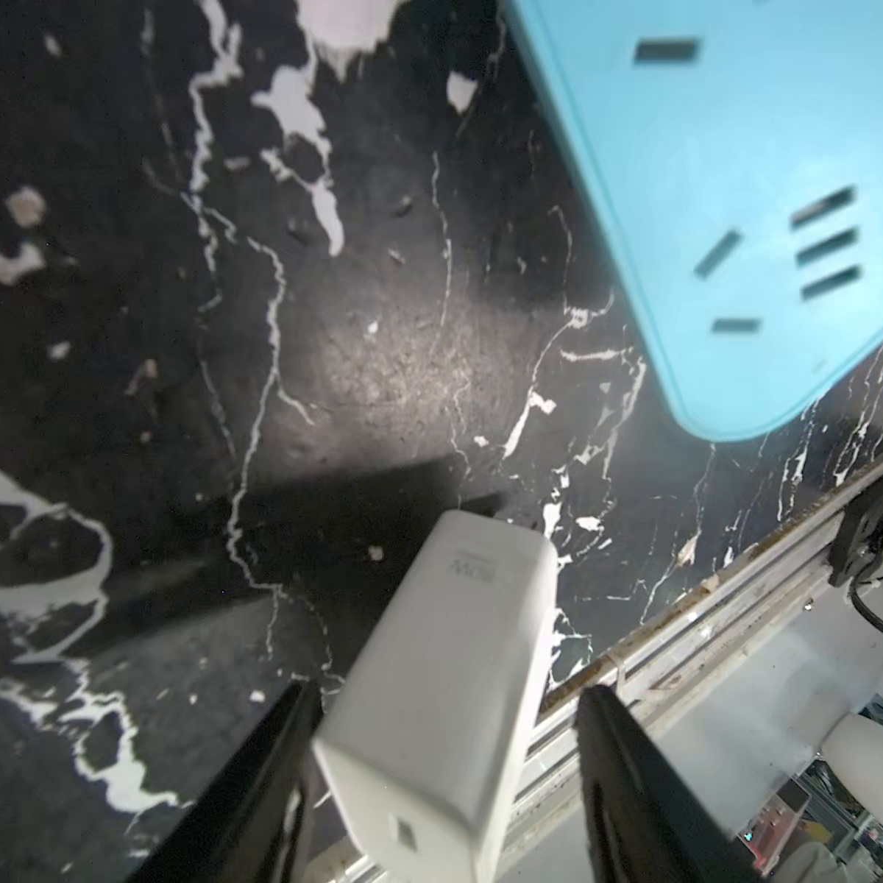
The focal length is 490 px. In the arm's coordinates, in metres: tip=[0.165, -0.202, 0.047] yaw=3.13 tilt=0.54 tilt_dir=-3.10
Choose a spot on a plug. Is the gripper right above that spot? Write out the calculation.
Plug: at (452, 689)
Where the gripper would land: (454, 711)
Gap right in the image ~ -0.001 m
Gap up in the image ~ 0.007 m
Image right, in the arm's axes = (cos(yaw), sin(yaw)) = (cos(3.13), sin(3.13)) = (-1.000, 0.012)
Image up, in the arm's axes = (-sin(yaw), cos(yaw)) = (-0.012, -1.000)
Move = gap right * image right + gap up * image up = -0.001 * (-1.000, 0.012) + 0.007 * (-0.012, -1.000) = (0.001, -0.007) m
New position = tip + move = (0.165, -0.202) + (0.001, -0.007) = (0.166, -0.209) m
Length of the move = sqrt(0.001**2 + (-0.007)**2) = 0.007 m
Lined up (within 0.02 m)? 0.007 < 0.02, so yes
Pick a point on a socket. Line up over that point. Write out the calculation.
Socket: at (795, 192)
Where the gripper would land: (454, 711)
Gap right in the image ~ 0.048 m
Gap up in the image ~ 0.086 m
Image right, in the arm's axes = (cos(yaw), sin(yaw)) = (cos(3.13), sin(3.13)) = (-1.000, 0.012)
Image up, in the arm's axes = (-sin(yaw), cos(yaw)) = (-0.012, -1.000)
Move = gap right * image right + gap up * image up = 0.048 * (-1.000, 0.012) + 0.086 * (-0.012, -1.000) = (-0.049, -0.085) m
New position = tip + move = (0.165, -0.202) + (-0.049, -0.085) = (0.116, -0.287) m
Length of the move = sqrt((-0.049)**2 + (-0.085)**2) = 0.098 m
Lined up before the move (within 0.02 m)? 0.098 >= 0.02, so no
